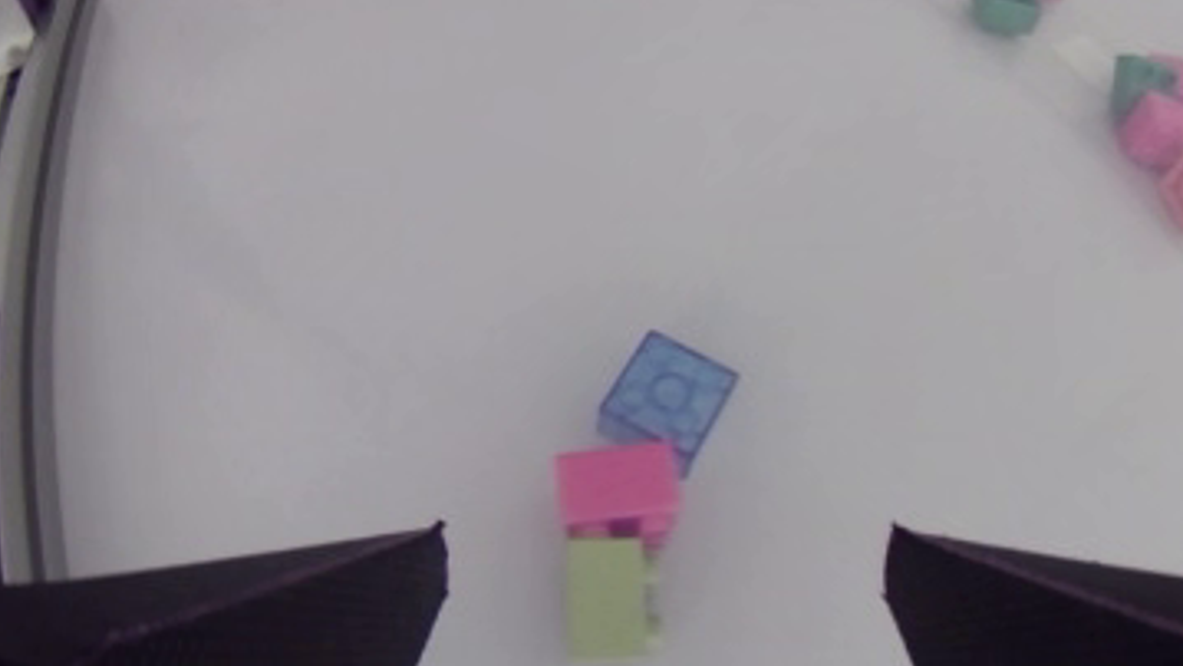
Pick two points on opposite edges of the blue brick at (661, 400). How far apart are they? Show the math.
Actual size ≈ 3.2 cm
Opposite edges: (618, 377), (714, 428)
Size in the image = √((714 - 618)² + (428 - 377)²) = 109 px
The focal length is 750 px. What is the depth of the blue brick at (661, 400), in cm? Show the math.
Depth = focal length · actual size / size in the image = 750 · 3.2 / 109 = 22.0 cm
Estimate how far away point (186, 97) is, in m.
0.288
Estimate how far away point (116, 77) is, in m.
0.294
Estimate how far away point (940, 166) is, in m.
0.300
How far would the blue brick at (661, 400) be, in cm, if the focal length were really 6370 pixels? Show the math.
Depth = focal length · actual size / size in the image = 6370 · 3.2 / 109 = 187.0 cm
